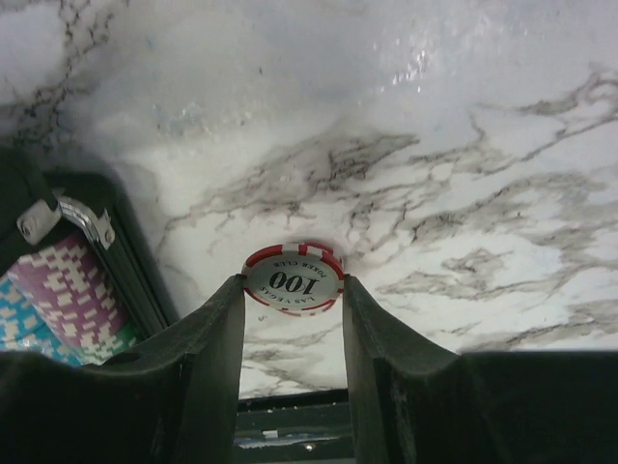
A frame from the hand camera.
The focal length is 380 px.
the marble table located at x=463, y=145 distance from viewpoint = 162 mm
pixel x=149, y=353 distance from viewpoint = 76 mm
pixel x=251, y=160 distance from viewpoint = 174 mm
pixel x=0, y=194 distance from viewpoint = 118 mm
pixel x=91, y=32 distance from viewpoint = 140 mm
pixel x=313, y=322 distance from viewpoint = 254 mm
